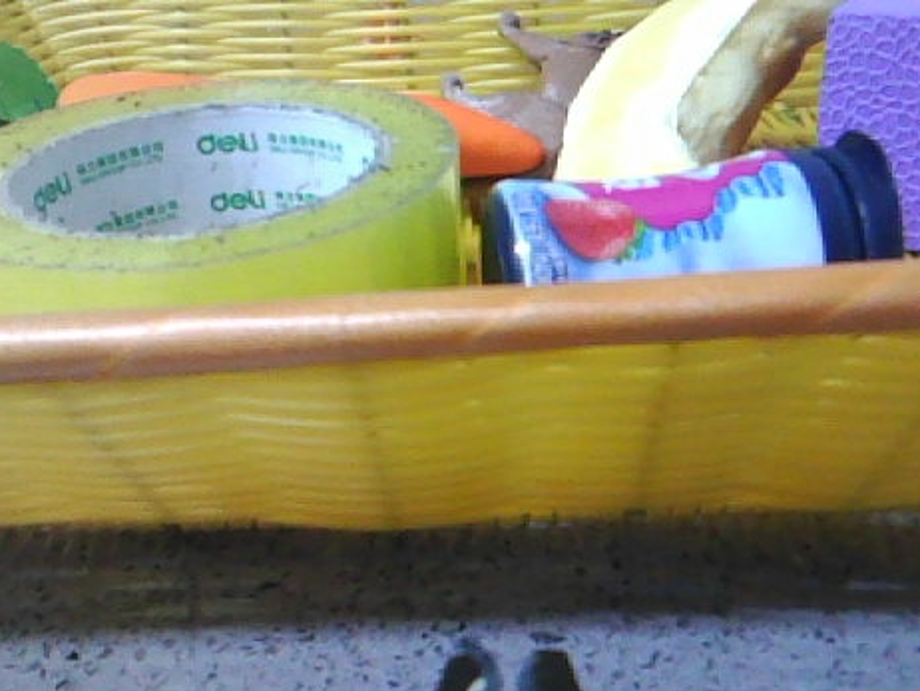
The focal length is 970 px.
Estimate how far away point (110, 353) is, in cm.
13.2
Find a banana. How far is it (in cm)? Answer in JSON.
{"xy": [672, 100], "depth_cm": 26.2}
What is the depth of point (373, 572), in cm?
19.3
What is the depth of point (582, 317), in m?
0.128
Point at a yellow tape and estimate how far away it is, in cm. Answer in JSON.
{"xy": [251, 190], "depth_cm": 25.4}
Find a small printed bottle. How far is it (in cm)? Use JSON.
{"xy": [773, 208], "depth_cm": 19.5}
